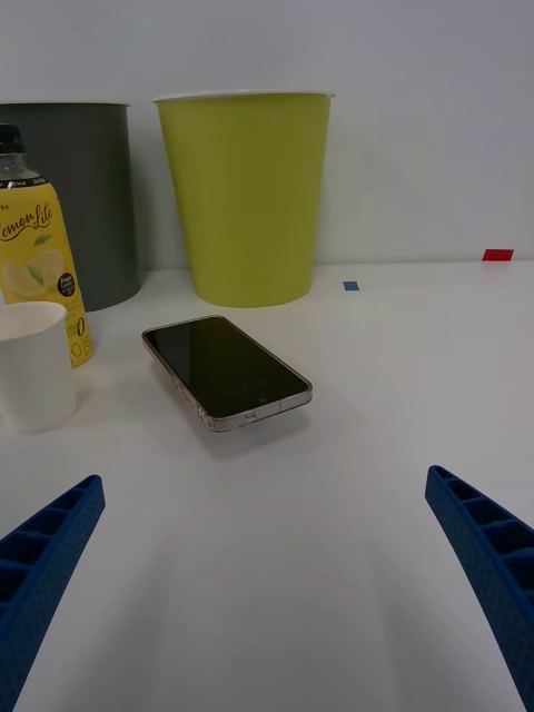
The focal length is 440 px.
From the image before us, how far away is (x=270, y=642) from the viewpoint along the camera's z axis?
190mm

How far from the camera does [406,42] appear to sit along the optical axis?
548 mm

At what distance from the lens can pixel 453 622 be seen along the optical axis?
0.640 ft

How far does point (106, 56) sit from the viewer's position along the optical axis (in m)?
0.550

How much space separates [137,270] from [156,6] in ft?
1.051

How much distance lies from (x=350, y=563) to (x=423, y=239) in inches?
22.51

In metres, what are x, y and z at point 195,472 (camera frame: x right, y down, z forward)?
(-0.046, 0.076, 0.286)

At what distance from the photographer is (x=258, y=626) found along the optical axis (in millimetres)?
196

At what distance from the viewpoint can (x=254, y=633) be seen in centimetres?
19.4

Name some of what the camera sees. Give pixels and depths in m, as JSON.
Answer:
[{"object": "yellow bottle", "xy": [39, 261], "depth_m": 0.361}, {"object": "gray bin", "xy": [77, 201], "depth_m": 0.481}, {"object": "light green bin", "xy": [248, 195], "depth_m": 0.470}]

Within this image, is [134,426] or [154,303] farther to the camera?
[154,303]

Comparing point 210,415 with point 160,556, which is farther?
point 210,415

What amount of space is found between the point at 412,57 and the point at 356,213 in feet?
0.666

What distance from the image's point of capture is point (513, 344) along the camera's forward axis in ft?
1.417

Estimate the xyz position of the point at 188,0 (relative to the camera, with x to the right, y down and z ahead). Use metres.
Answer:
(-0.093, -0.432, 0.524)

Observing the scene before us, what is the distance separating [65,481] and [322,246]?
0.522 m

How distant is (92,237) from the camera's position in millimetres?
510

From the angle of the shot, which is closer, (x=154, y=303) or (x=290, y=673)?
(x=290, y=673)
